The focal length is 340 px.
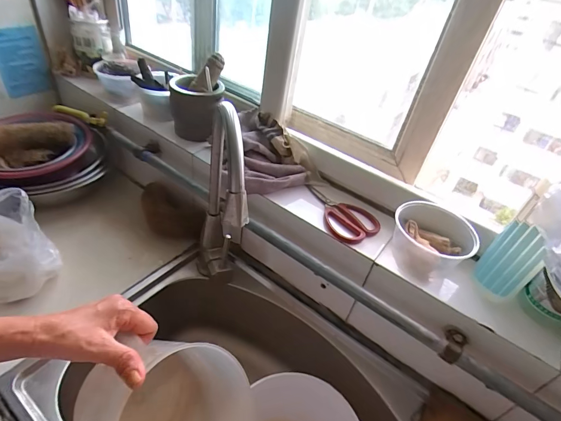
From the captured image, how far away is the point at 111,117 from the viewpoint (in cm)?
76.4

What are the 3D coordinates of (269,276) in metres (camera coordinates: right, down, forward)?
(-0.022, 0.130, 0.675)

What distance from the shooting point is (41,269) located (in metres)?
0.551

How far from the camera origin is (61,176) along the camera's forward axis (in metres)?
0.667

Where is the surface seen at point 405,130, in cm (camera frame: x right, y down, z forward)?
(21.3, -13.6, 58.1)

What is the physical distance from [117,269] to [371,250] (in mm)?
489

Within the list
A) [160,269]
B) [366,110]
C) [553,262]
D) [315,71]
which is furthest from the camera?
[366,110]

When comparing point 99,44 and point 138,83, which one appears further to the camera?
point 99,44

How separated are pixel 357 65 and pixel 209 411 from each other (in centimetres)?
92.4

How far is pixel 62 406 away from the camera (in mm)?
462

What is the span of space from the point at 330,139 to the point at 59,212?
22.85 inches

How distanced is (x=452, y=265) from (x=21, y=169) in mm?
762

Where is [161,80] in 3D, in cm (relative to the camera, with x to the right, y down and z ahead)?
(-26.7, -29.3, 76.4)

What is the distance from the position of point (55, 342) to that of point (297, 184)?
0.426 m

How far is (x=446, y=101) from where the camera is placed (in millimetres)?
514

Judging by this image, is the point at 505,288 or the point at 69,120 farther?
the point at 69,120

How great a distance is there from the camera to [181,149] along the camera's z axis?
0.686 meters

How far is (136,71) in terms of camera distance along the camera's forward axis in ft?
2.531

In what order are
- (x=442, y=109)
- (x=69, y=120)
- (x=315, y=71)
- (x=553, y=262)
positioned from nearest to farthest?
(x=553, y=262) → (x=442, y=109) → (x=69, y=120) → (x=315, y=71)

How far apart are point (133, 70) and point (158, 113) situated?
0.142 meters

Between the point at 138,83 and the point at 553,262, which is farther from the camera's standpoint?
the point at 138,83

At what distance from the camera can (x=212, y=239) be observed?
24.42 inches

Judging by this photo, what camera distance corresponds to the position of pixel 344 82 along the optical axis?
3.392 feet
